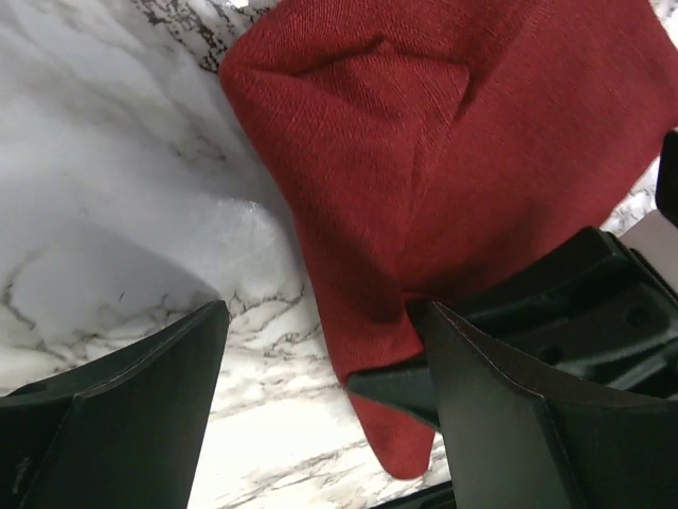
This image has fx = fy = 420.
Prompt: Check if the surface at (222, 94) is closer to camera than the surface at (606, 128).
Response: yes

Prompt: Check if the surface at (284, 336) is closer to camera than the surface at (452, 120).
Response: no

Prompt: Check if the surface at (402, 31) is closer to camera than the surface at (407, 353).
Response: yes

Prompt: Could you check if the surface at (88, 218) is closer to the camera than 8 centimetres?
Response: no

